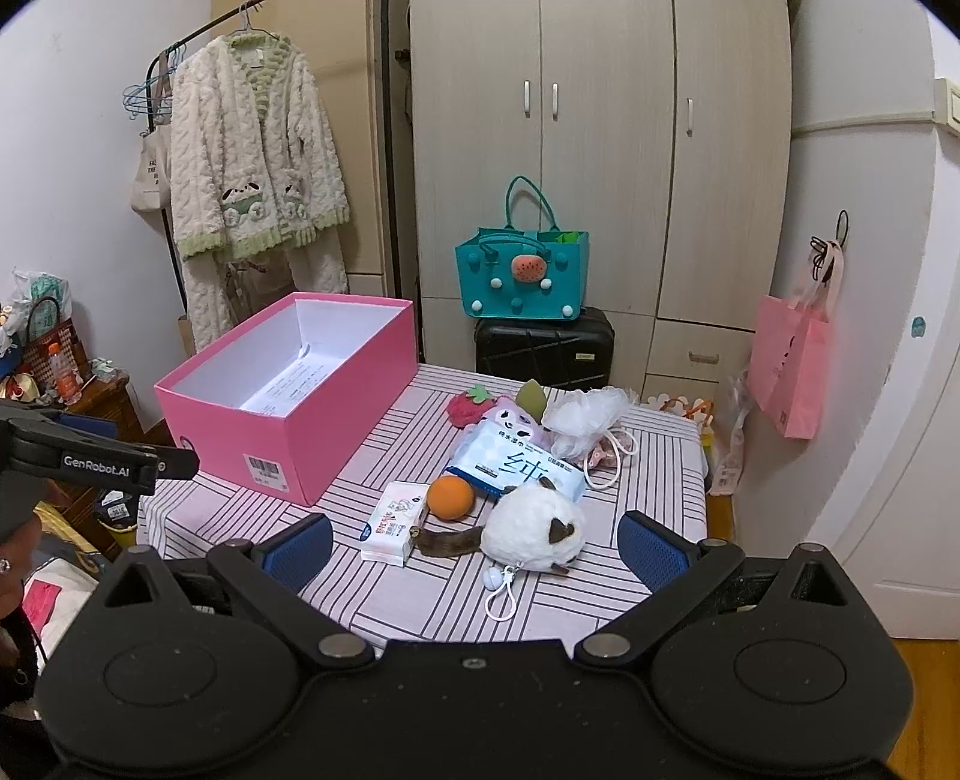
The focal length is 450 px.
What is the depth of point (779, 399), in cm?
82.6
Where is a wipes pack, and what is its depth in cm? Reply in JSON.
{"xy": [516, 464], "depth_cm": 42.2}
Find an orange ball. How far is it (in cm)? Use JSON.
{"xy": [450, 497], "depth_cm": 39.4}
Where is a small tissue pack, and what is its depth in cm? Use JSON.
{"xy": [392, 522], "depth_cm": 37.6}
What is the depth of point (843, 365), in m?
0.65
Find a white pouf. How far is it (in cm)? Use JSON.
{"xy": [585, 414], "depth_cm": 42.1}
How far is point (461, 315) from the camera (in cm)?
132.1
